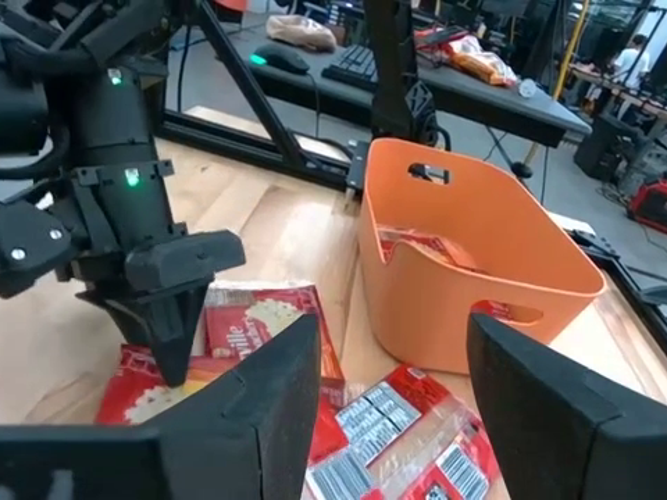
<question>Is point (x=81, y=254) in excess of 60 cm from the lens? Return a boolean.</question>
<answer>false</answer>
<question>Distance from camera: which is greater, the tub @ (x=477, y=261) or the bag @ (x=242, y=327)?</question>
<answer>Of the tub @ (x=477, y=261) and the bag @ (x=242, y=327), the camera is farther from the tub.</answer>
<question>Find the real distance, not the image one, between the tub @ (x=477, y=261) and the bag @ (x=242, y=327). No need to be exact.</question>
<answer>distance from the tub @ (x=477, y=261) to the bag @ (x=242, y=327) is roughly 33 cm</answer>
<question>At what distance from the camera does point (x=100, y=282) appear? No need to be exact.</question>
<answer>The picture puts point (x=100, y=282) at a depth of 29 cm.</answer>
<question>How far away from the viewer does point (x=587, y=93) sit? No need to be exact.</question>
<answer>Seen from the camera, point (x=587, y=93) lies at a depth of 522 cm.</answer>
